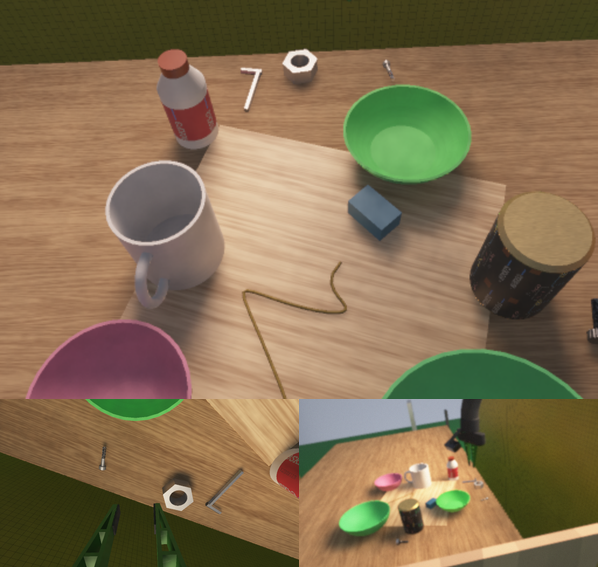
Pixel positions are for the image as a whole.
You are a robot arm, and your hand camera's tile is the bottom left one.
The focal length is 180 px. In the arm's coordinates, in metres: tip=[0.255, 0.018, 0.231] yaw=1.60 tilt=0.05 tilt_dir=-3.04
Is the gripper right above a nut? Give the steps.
Nut: pixel (180, 500)
Where the gripper would land: (143, 448)
Gap right in the image ≈ 0.051 m
Gap up in the image ≈ -0.077 m
Image right, in the arm's axes = (cos(yaw), sin(yaw)) = (cos(1.60), sin(1.60)) = (-0.029, 1.000)
Image up, in the arm's axes = (-sin(yaw), cos(yaw)) = (-1.000, -0.029)
Move = gap right × image right + gap up × image up = 0.051 × (-0.029, 1.000) + (-0.077) × (-1.000, -0.029) = (0.076, 0.053) m
Target = tip + move = (0.255, 0.018) + (0.076, 0.053) = (0.331, 0.071) m
Length of the move = √(0.076² + 0.053²) = 0.093 m
Lined up (within 0.02 m)? 0.093 ≥ 0.02, so no
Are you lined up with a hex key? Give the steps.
Hex key: pixel (222, 491)
Where the gripper would land: (143, 448)
Gap right in the image ≈ 0.110 m
Gap up in the image ≈ -0.063 m
Image right, in the arm's axes = (cos(yaw), sin(yaw)) = (cos(1.60), sin(1.60)) = (-0.029, 1.000)
Image up, in the arm's axes = (-sin(yaw), cos(yaw)) = (-1.000, -0.029)
Move = gap right × image right + gap up × image up = 0.110 × (-0.029, 1.000) + (-0.063) × (-1.000, -0.029) = (0.060, 0.112) m
Target = tip + move = (0.255, 0.018) + (0.060, 0.112) = (0.315, 0.130) m
Length of the move = √(0.060² + 0.112²) = 0.127 m
Lined up (within 0.02 m)? 0.127 ≥ 0.02, so no
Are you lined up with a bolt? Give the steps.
Bolt: pixel (102, 462)
Where the gripper would land: (143, 448)
Gap right in the image ≈ -0.055 m
Gap up in the image ≈ -0.014 m
Image right, in the arm's axes = (cos(yaw), sin(yaw)) = (cos(1.60), sin(1.60)) = (-0.029, 1.000)
Image up, in the arm's axes = (-sin(yaw), cos(yaw)) = (-1.000, -0.029)
Move = gap right × image right + gap up × image up = -0.055 × (-0.029, 1.000) + (-0.014) × (-1.000, -0.029) = (0.016, -0.055) m
Target = tip + move = (0.255, 0.018) + (0.016, -0.055) = (0.271, -0.037) m
Length of the move = √(0.016² + (-0.055)²) = 0.057 m
Lined up (within 0.02 m)? 0.057 ≥ 0.02, so no
